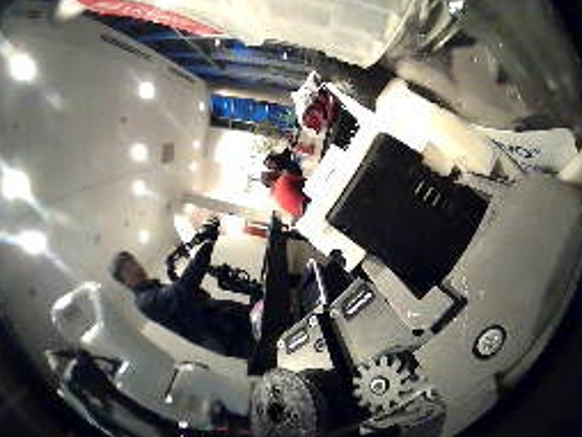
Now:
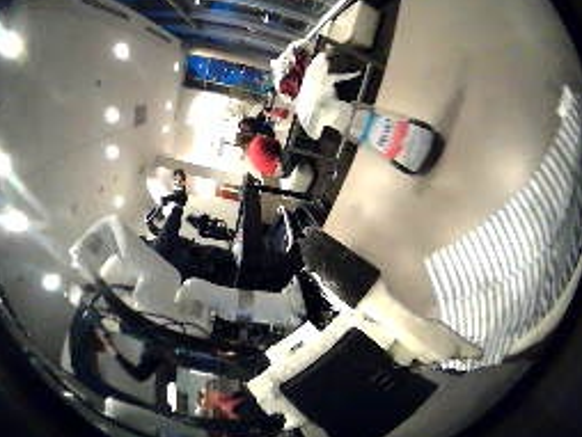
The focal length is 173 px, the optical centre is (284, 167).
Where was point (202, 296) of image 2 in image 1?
[203, 389]
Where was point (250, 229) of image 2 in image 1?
[273, 295]
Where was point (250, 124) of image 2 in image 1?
[277, 161]
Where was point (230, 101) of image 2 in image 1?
[256, 138]
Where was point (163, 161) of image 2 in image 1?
[191, 198]
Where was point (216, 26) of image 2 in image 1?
[238, 66]
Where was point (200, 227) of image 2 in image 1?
[219, 277]
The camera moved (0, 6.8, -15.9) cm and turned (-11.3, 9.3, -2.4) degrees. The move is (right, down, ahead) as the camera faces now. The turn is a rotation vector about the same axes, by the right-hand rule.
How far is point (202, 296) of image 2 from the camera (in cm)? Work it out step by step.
In image 1: (203, 389)
Lens distortion: too large to triangulate
Depth by eye: about 34.7 cm
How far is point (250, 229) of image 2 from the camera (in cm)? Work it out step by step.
In image 1: (273, 295)
Lens distortion: too large to triangulate
Depth by eye: about 80.4 cm
